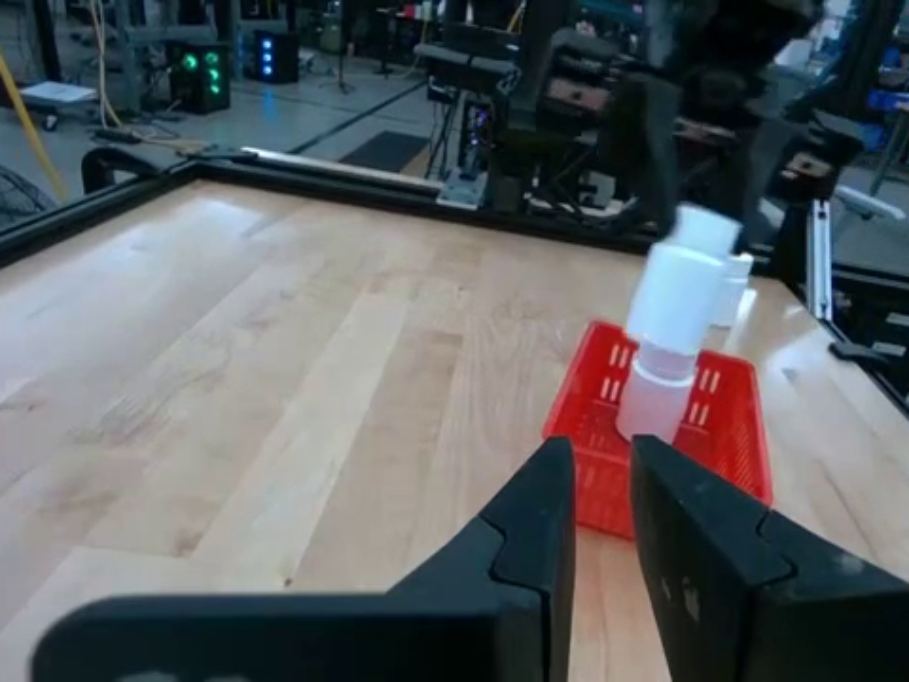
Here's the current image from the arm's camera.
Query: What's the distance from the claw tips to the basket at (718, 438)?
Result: That's about 30.8 centimeters.
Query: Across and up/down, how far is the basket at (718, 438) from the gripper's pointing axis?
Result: Move 10.4 centimeters right and 13.6 centimeters down.
